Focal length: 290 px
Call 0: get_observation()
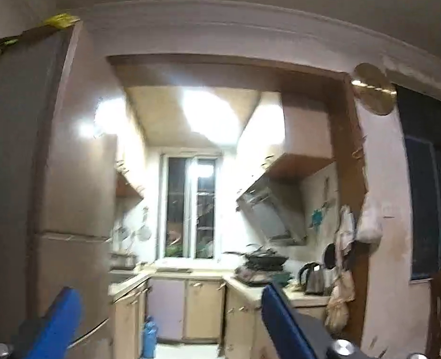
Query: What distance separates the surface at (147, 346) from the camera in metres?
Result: 2.32 meters
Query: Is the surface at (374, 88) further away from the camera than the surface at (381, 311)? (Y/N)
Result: Y
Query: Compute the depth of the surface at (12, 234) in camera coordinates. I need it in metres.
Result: 0.63 meters
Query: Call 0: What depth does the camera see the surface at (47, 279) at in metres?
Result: 0.64 meters
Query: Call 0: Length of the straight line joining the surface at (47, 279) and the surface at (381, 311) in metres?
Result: 1.62 meters
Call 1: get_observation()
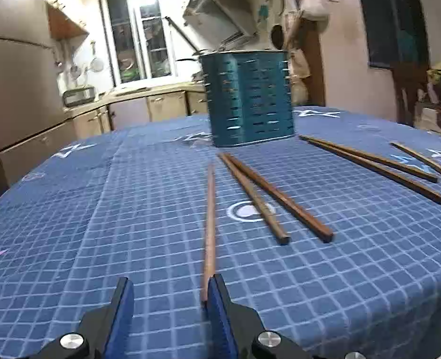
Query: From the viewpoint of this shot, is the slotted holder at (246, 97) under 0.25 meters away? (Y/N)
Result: N
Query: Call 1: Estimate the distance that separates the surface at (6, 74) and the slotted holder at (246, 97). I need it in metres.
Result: 0.75 meters
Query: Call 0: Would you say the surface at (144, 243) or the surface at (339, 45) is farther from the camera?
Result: the surface at (144, 243)
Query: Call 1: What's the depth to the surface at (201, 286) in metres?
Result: 0.14 meters
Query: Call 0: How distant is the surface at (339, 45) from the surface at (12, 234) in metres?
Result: 2.07 meters
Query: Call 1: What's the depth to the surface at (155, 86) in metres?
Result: 3.22 meters
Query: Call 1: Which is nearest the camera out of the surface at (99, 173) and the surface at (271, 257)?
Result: the surface at (271, 257)
